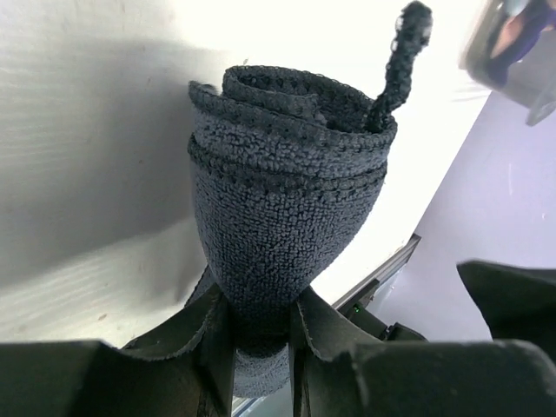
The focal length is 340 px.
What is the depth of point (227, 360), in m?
0.10
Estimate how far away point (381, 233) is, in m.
0.48
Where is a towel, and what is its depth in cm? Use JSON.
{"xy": [290, 147], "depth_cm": 6.9}
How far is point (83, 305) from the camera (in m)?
0.15
